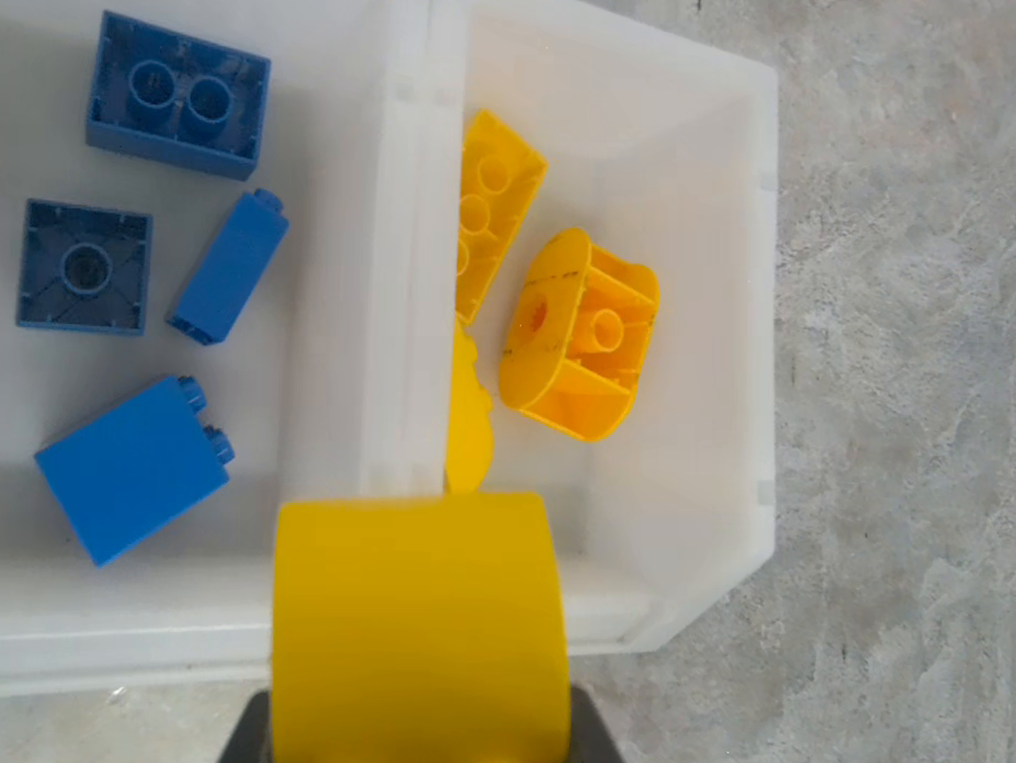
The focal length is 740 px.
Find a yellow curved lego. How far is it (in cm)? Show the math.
Location: (588, 299)
Endpoints: (515, 313), (646, 354)
Apparent size = sqrt((646 - 515)**2 + (354 - 313)**2) = 137 px
True size ~ 4.6 cm
Distance = focal length * true size / apparent size = 740 * 4.6 / 137 = 24.8 cm
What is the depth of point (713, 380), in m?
0.234
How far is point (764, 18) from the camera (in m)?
0.346
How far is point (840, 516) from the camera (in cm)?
34.0
